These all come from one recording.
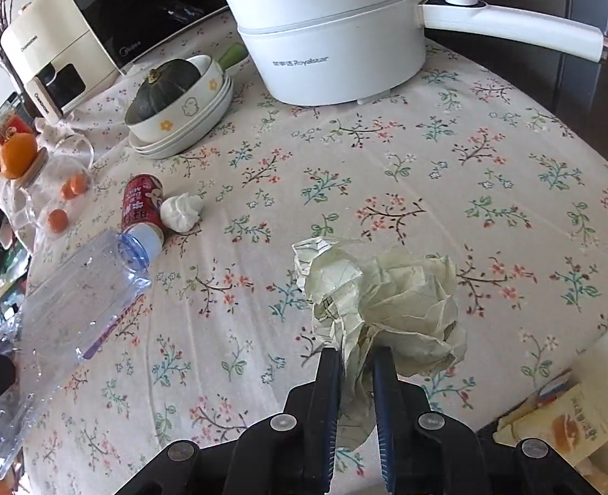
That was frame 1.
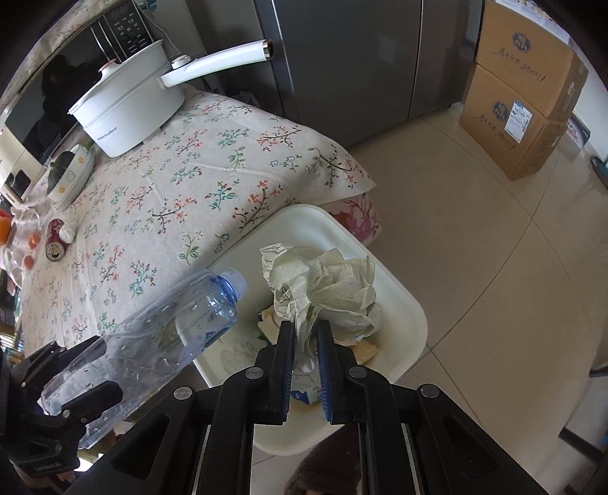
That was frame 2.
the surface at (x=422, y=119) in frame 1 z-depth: 12.5 inches.
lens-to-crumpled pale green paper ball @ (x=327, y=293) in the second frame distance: 4.8 inches.
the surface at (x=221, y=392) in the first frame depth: 9.3 inches.
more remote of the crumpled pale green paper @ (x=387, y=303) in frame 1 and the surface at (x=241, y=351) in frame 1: The surface at (x=241, y=351) in frame 1.
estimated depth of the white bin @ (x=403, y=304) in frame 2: 8.8 inches.
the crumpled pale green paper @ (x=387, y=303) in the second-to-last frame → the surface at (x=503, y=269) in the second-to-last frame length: 5.6 inches.
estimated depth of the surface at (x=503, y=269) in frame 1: 8.1 inches.
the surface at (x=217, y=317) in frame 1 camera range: 10.7 inches.
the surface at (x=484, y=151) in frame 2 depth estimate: 23.3 inches.
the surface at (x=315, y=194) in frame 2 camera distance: 10.6 inches.
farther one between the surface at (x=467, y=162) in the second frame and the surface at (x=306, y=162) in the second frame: The surface at (x=467, y=162) in the second frame.
